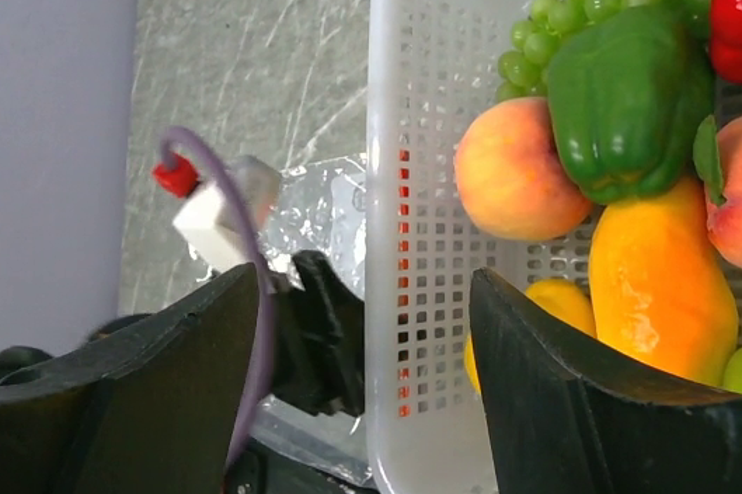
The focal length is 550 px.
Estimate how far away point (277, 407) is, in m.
0.531
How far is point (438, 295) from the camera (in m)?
0.333
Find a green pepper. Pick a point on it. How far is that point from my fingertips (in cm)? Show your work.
Where the fingertips would meet: at (359, 280), depth ≈ 14.9 cm
Green pepper: at (631, 80), depth ≈ 23.7 cm
Ahead = object depth − fingertip depth = 23.7 − 14.9 = 8.8 cm
Right of the fingertips ≈ 11.4 cm
Down from the fingertips ≈ -7.5 cm
Straight-line distance = √(ahead² + right² + down²) = √(8.8² + 11.4² + (-7.5)²) = 16.2 cm
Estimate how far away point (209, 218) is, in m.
0.282
